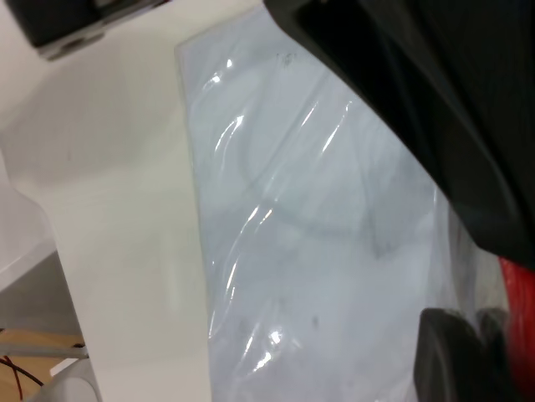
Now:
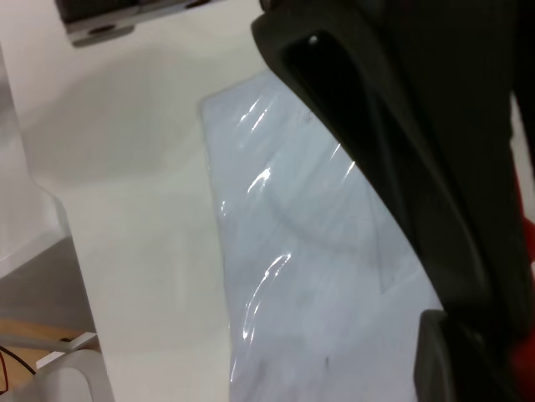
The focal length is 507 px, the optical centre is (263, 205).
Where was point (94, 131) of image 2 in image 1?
[68, 128]
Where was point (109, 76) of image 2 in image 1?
[79, 67]
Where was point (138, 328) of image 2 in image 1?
[126, 338]
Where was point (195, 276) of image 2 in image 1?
[183, 277]
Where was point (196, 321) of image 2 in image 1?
[187, 326]
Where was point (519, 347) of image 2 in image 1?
on the gripper
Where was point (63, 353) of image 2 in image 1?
[75, 360]
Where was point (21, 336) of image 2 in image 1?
[32, 345]
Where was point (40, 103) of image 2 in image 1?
[11, 102]
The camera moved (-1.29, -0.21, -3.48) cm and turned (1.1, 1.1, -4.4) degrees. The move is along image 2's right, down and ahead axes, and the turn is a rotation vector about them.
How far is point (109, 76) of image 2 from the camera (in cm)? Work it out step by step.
In image 1: (79, 67)
Lens distortion: small
With the camera's turn undone = (79, 67) rotated by (-1.1, -1.1, 4.4) degrees = (80, 62)
Parallax in x = 80 − 109 = -29 px
Pixels from centre = 80 − 263 = -183 px
Depth = (focal length × move right − pixels from centre × move ahead) / parallax = (507 × (-1.29) − (-183) × (-3.48)) / (-29) = (-654.03 − 636.84) / (-29) = -1290.87 / (-29) = 44.5 cm
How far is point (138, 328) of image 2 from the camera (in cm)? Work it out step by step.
In image 1: (126, 338)
Lens distortion: small
With the camera's turn undone = (126, 338) rotated by (-1.1, -1.1, 4.4) degrees = (104, 338)
Parallax in x = 104 − 138 = -34 px
Pixels from centre = 104 − 263 = -159 px
Depth = (focal length × move right − pixels from centre × move ahead) / parallax = (507 × (-1.29) − (-159) × (-3.48)) / (-34) = (-654.03 − 553.32) / (-34) = -1207.35 / (-34) = 35.5 cm
